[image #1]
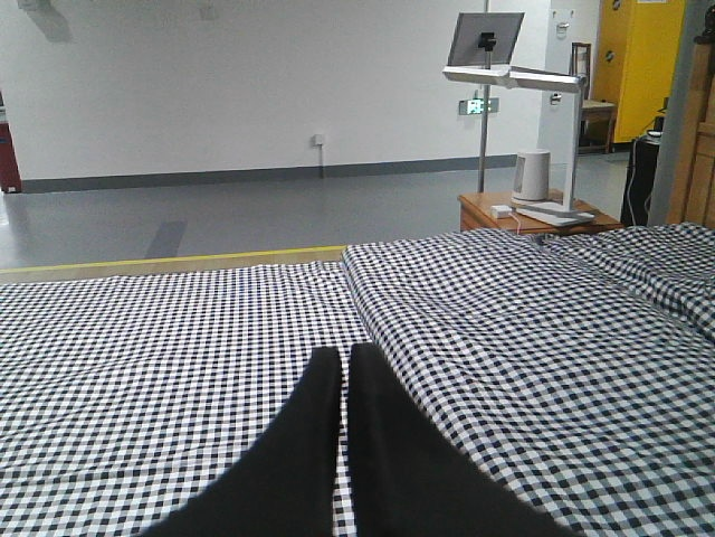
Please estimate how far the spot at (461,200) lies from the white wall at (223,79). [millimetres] Roughly 2681 mm
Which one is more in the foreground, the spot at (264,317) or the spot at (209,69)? The spot at (264,317)
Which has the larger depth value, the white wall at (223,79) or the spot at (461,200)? The white wall at (223,79)
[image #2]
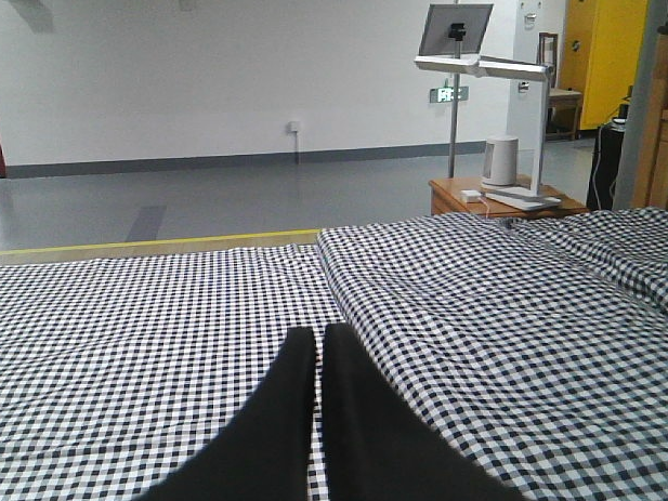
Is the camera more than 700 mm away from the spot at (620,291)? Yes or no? Yes
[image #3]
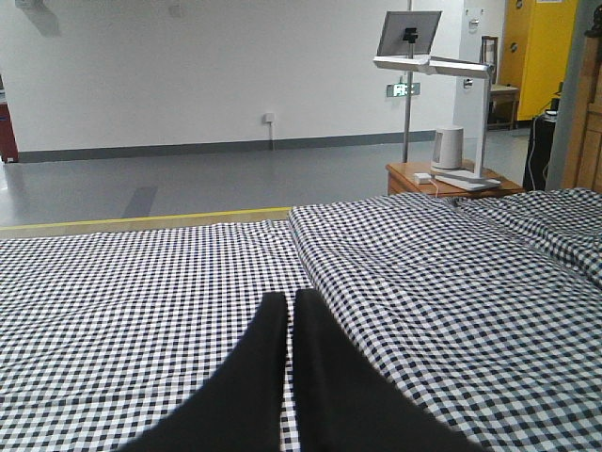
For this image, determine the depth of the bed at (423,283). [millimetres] Roughly 952 mm
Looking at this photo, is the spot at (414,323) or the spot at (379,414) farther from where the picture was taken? The spot at (414,323)
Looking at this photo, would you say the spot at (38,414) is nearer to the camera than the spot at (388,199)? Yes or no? Yes
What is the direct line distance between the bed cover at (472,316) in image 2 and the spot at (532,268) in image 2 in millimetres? Roughly 234 mm
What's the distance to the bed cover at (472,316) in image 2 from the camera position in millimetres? Roughly 964 mm
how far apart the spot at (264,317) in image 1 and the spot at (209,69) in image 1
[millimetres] Roughly 3382 mm
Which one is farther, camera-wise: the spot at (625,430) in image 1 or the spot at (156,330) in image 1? The spot at (156,330) in image 1
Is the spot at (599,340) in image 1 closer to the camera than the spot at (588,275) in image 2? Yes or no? Yes
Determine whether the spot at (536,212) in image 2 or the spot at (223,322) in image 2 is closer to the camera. The spot at (223,322) in image 2
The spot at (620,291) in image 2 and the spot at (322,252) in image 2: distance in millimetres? Roughly 666 mm
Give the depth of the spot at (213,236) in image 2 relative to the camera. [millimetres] Roughly 2991 mm
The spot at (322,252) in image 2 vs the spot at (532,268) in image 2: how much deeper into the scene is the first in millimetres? Roughly 256 mm
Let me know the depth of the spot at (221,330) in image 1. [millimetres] Roughly 1153 mm
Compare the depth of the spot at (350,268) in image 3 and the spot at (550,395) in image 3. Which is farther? The spot at (350,268) in image 3
